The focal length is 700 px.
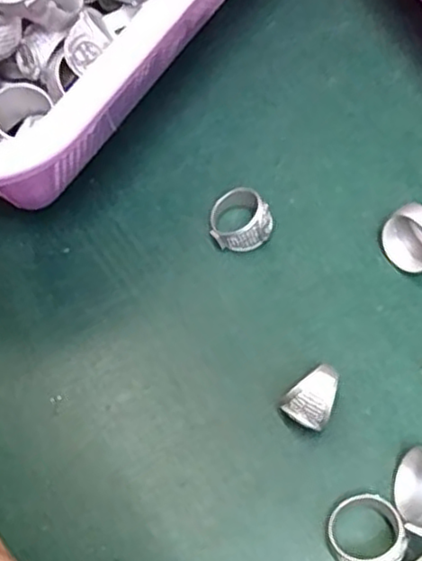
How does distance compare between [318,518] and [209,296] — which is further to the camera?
[209,296]

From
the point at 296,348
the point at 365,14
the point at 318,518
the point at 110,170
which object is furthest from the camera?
the point at 365,14

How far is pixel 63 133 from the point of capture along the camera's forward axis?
8.92 inches

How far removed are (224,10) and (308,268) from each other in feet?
0.471

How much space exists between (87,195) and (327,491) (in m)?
0.160

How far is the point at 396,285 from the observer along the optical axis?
29.4cm

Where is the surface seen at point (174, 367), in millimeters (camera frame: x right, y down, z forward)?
(-15, 35, 278)

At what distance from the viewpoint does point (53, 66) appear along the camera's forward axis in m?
0.274

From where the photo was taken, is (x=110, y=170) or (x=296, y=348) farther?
(x=110, y=170)

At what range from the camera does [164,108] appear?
0.329 meters

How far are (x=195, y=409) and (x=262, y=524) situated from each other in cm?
4.9

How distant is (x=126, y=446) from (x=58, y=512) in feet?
0.113

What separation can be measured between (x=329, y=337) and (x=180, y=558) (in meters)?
0.104

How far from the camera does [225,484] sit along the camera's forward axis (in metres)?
0.257

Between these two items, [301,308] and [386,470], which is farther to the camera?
[301,308]

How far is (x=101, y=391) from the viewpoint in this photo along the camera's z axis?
0.893ft

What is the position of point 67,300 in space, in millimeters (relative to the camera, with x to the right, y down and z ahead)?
(-60, 8, 288)

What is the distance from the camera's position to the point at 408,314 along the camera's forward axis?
0.949ft

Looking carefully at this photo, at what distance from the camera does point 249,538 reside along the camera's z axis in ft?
0.816

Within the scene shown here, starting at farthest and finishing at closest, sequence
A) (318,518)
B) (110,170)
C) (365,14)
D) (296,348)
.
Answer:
(365,14), (110,170), (296,348), (318,518)

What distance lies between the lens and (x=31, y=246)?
299 mm

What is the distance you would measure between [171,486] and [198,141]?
155 mm

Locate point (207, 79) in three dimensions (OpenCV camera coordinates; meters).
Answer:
(-0.002, -0.095, 0.338)
